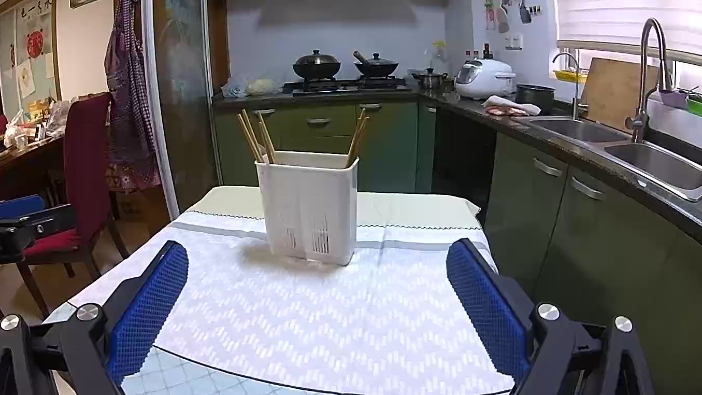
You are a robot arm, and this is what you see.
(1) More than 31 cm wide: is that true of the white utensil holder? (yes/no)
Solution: No.
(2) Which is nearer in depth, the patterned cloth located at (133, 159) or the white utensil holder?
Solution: The white utensil holder.
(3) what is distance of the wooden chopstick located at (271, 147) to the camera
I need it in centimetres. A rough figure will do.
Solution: 50 cm.
